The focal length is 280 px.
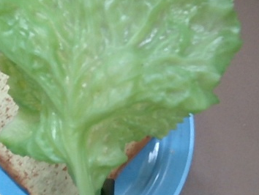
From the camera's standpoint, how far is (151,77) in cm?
11.0

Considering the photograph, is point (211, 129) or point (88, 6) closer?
point (88, 6)

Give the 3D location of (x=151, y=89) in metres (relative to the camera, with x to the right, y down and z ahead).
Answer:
(0.009, -0.003, 0.111)

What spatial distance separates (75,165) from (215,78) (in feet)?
0.223

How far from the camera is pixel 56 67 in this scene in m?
0.107

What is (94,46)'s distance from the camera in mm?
108

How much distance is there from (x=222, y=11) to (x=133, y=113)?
5.3cm

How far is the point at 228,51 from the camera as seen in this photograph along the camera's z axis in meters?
0.112

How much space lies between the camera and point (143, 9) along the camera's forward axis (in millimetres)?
107

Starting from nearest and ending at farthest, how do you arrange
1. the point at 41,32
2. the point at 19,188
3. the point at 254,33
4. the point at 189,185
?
the point at 41,32, the point at 19,188, the point at 189,185, the point at 254,33

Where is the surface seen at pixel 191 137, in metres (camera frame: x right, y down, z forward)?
(0.045, 0.029, 0.212)

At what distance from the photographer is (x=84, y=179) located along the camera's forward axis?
0.122m

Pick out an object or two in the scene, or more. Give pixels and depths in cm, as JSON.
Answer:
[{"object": "ruffled green lettuce leaf", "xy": [102, 41], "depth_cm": 10.8}]

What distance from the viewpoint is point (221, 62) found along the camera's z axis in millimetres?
113

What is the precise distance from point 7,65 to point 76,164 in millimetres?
52

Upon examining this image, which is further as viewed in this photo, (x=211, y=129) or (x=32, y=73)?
(x=211, y=129)

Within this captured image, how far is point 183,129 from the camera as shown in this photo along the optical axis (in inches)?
8.48

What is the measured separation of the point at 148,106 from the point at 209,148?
0.467ft
